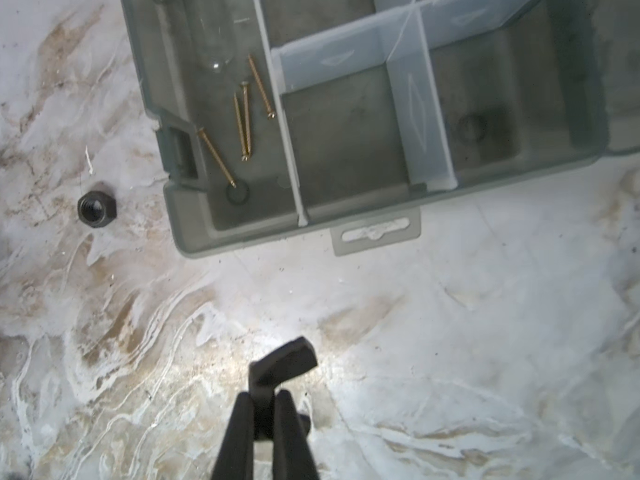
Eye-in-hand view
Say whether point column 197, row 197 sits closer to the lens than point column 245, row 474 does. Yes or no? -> No
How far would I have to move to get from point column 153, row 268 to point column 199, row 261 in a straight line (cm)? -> 3.3 cm
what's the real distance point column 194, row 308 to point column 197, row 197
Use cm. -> 7.3 cm
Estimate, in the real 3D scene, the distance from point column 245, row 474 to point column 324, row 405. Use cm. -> 15.9 cm
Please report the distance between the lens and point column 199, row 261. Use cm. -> 20.0 cm
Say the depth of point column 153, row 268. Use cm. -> 19.9 cm
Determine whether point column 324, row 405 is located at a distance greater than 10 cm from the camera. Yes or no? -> Yes
